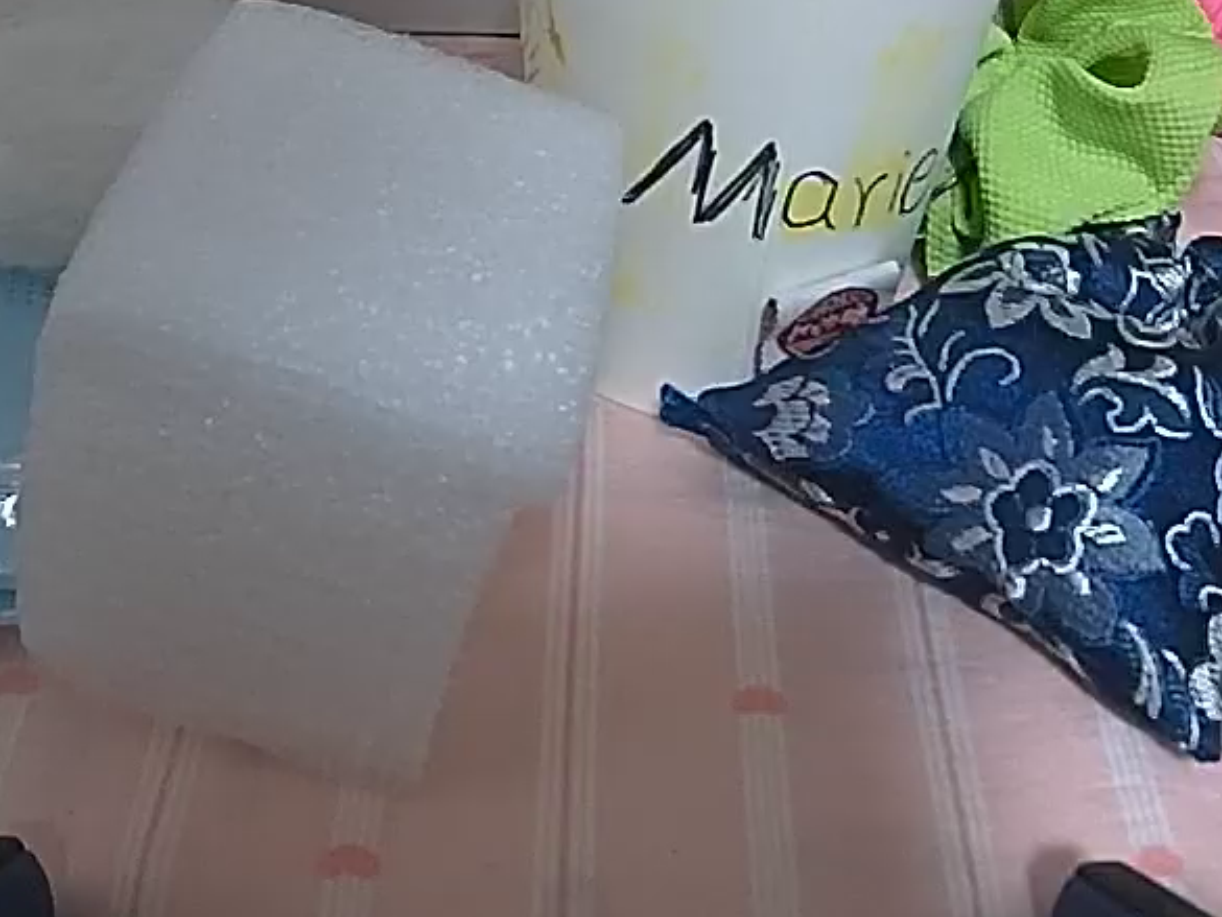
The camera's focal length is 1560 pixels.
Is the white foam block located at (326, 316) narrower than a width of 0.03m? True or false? False.
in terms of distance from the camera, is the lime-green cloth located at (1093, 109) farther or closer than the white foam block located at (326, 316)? Farther.
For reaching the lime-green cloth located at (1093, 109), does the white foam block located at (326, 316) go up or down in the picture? Up.
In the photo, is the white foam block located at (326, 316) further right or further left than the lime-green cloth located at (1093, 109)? Left.
